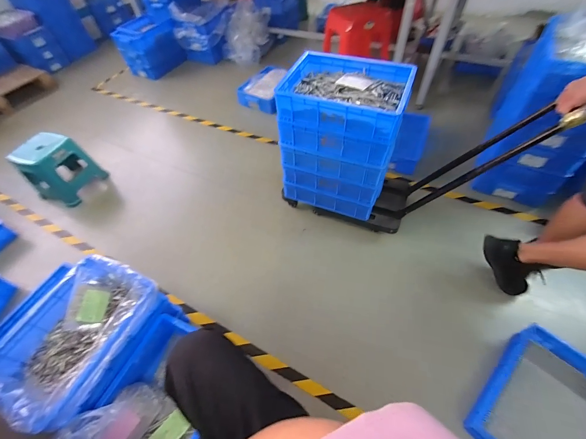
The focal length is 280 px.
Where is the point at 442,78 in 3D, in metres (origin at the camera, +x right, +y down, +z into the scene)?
(1.024, -0.963, 1.918)

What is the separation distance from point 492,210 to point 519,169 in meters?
0.20

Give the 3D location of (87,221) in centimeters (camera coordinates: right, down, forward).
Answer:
(-107.1, 1.1, 147.5)

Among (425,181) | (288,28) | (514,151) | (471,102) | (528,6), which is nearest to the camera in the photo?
(514,151)

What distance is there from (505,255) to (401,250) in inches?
14.02

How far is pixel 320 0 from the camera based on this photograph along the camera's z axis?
221.2 centimetres

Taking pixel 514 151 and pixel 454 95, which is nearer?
pixel 514 151

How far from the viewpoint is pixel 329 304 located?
1.14 metres

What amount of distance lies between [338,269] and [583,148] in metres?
0.95

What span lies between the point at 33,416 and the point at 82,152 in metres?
1.22

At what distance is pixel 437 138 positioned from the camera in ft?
4.63

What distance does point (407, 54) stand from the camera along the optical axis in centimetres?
193.3

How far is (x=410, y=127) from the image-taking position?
156.9 cm

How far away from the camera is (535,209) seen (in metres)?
1.22

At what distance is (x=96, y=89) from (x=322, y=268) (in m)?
2.08

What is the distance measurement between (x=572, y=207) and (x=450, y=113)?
1218 mm

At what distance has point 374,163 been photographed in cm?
93.7

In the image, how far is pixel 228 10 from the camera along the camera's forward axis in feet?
6.46

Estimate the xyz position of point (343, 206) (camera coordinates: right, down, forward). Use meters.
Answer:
(0.211, -0.056, 1.172)

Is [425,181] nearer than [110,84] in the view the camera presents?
Yes

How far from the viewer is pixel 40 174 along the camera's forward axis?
1.34 metres

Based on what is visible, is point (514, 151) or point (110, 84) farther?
point (110, 84)

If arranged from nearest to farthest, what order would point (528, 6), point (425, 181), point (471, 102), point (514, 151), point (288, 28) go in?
point (514, 151) < point (425, 181) < point (528, 6) < point (471, 102) < point (288, 28)
